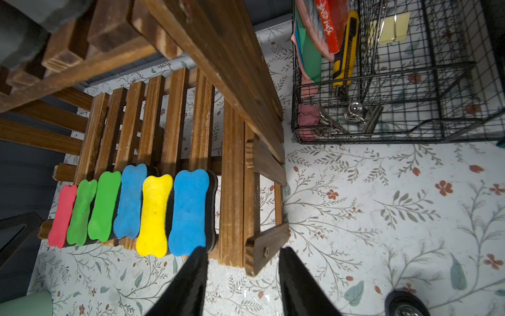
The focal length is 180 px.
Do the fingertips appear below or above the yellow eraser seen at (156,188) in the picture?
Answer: Below
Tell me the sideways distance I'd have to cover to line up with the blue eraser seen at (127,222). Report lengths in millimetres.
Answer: left by 125
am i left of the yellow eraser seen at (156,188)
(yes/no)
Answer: No
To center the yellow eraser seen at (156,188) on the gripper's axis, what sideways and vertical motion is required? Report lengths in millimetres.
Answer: left by 91, down by 22
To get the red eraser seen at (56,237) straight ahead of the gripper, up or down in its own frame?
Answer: down
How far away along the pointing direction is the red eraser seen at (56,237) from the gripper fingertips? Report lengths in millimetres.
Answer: 92
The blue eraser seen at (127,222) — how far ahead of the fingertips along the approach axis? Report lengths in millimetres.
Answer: 75
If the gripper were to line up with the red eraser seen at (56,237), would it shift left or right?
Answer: left
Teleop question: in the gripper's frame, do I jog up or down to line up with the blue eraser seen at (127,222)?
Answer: down
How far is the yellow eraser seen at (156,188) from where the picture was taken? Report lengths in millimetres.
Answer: 181
